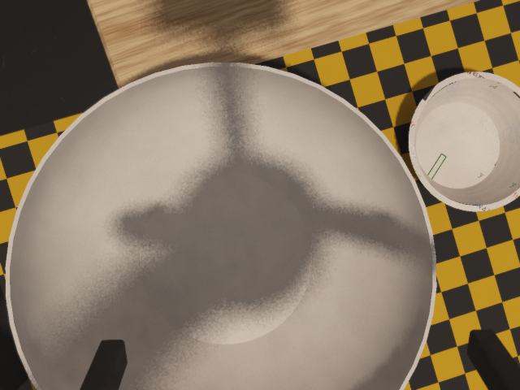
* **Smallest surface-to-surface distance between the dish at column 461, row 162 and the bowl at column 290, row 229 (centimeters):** 2.5
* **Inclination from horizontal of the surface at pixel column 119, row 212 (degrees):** 38
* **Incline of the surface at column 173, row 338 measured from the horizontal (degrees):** 33
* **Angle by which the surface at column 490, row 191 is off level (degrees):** 67
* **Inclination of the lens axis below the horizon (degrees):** 86
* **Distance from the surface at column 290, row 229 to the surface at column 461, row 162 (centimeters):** 10.1
